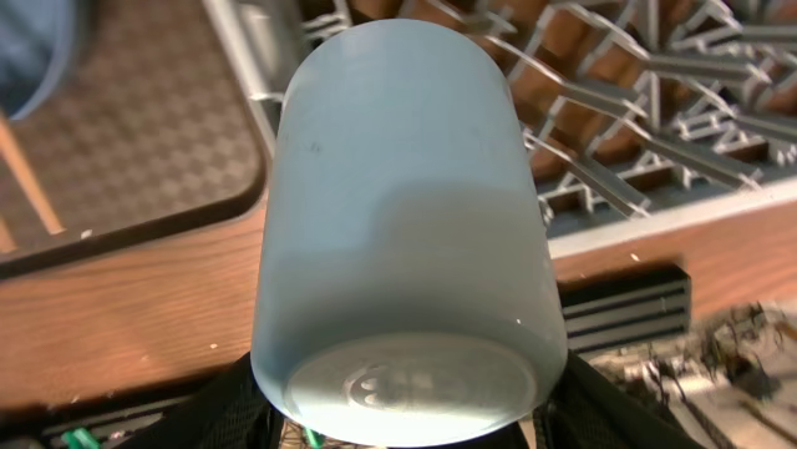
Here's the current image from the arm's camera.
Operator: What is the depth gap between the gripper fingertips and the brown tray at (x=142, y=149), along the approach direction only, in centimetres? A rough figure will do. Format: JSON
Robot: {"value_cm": 21}
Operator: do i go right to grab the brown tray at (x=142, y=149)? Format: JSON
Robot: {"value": false}
